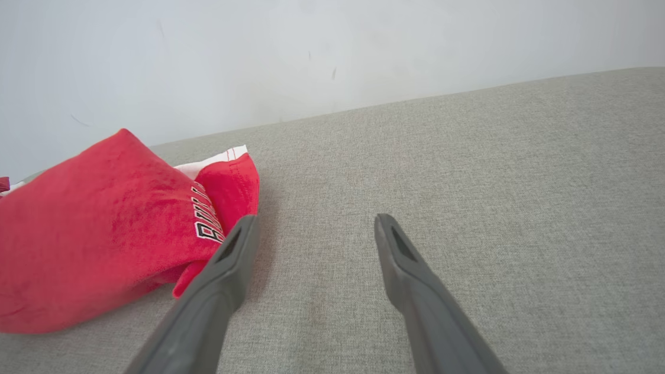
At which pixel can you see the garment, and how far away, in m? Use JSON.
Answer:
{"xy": [77, 235], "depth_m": 0.152}

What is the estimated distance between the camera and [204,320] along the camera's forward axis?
0.065 metres

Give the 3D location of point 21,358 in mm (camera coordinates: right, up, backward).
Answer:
(-216, -119, -178)

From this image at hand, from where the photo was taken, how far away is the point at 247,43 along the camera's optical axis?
46.5 cm

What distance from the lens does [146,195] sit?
15.8 centimetres

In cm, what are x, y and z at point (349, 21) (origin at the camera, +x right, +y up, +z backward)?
(2.4, 24.8, -43.2)

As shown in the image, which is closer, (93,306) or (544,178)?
(93,306)

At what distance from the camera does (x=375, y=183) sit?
231mm

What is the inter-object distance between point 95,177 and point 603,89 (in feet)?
1.412

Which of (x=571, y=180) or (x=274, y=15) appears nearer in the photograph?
(x=571, y=180)

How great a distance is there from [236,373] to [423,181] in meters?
0.175

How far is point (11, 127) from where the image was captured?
618 millimetres

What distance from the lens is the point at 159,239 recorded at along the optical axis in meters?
0.158

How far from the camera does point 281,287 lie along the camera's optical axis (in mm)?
178

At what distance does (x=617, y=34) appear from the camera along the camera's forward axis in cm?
40.4

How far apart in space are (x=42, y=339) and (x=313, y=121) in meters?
0.317

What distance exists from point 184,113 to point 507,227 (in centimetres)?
57.5

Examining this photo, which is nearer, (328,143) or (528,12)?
(328,143)
